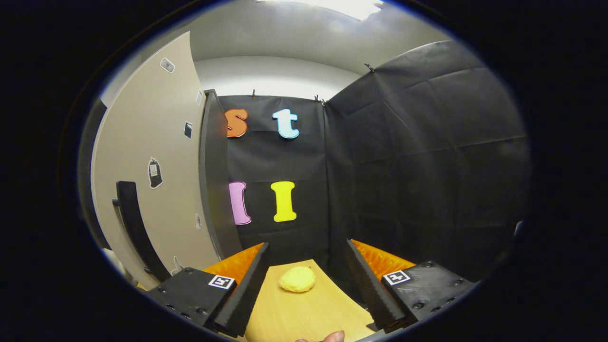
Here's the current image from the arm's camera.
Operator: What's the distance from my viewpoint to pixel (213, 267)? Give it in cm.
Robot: 7.2 cm.
